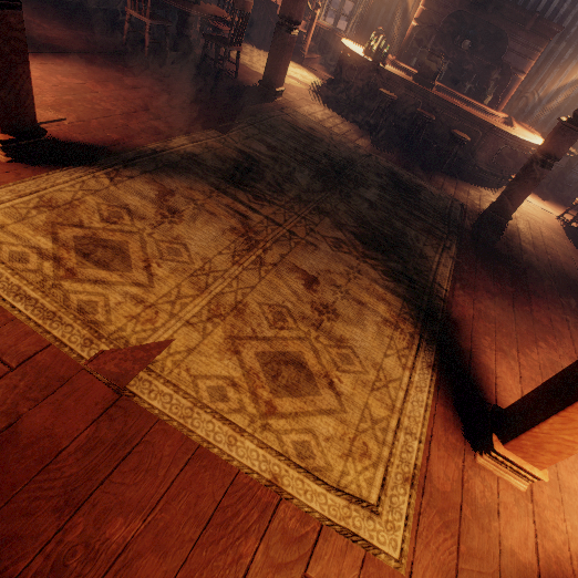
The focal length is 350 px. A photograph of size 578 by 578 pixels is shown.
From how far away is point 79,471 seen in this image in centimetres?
166

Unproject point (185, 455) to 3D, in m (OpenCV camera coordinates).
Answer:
(-0.51, 0.84, 1.83)

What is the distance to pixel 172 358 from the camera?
7.05 feet

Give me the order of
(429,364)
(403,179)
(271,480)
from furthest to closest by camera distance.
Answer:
1. (403,179)
2. (429,364)
3. (271,480)

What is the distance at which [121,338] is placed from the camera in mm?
2139

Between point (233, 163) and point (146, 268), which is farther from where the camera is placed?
point (233, 163)

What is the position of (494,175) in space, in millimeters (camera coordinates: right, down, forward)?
(4390, -2420, 7277)

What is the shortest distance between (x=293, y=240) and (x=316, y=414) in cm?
172

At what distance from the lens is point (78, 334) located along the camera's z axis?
207 cm

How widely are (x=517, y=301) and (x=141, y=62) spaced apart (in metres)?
6.26

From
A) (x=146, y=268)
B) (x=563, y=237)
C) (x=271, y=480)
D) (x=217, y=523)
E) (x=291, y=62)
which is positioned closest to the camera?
(x=217, y=523)

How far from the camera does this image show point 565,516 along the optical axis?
2258 mm

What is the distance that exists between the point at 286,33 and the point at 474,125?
13.4ft

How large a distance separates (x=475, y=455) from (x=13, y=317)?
117 inches

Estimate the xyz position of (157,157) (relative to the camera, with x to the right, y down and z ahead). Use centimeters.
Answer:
(-131, -133, 362)

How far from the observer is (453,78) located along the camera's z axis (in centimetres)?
886

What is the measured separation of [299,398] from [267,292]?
34.8 inches

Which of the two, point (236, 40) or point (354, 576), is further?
point (236, 40)

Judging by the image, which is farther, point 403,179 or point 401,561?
point 403,179

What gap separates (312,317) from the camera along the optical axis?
276cm

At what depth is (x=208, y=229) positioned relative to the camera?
10.1 feet

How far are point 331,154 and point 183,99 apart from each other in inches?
87.8

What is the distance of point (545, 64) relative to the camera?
26.2 feet
